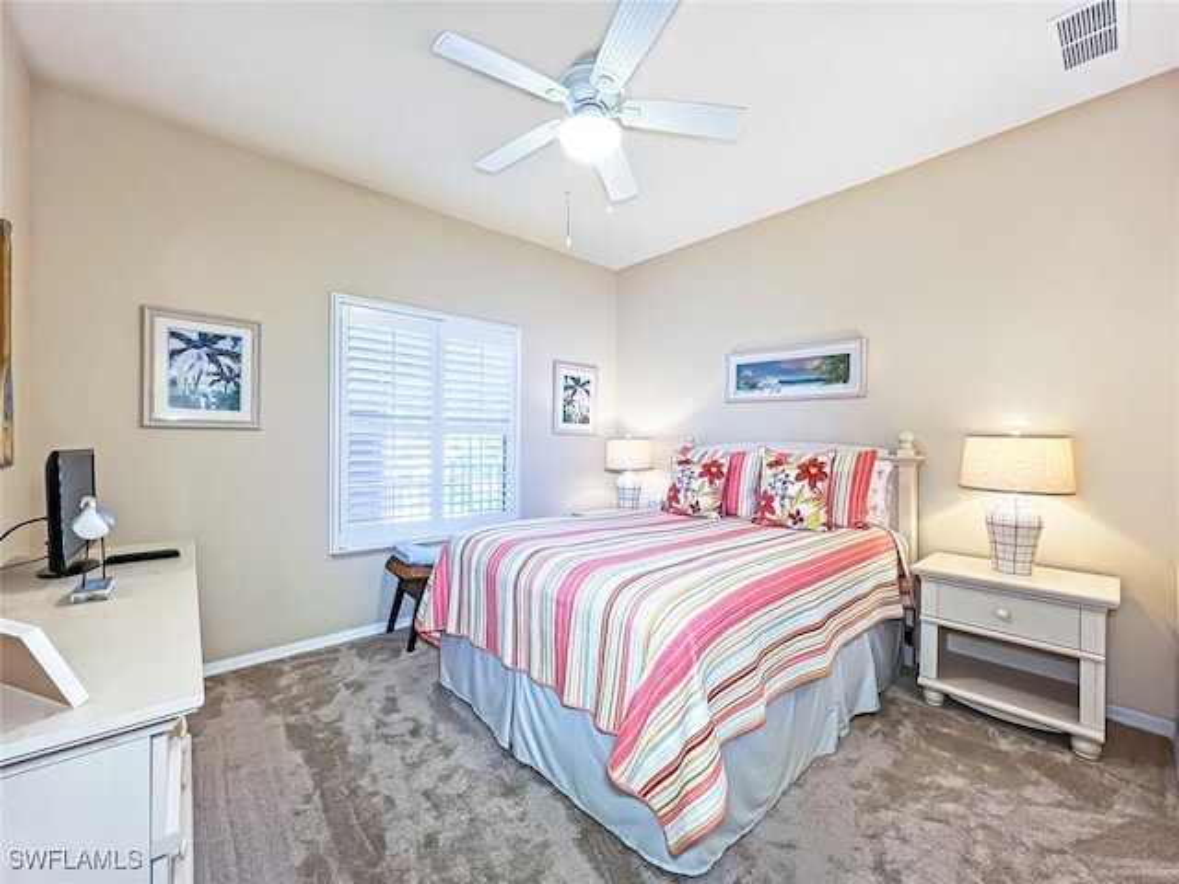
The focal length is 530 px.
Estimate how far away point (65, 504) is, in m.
1.611
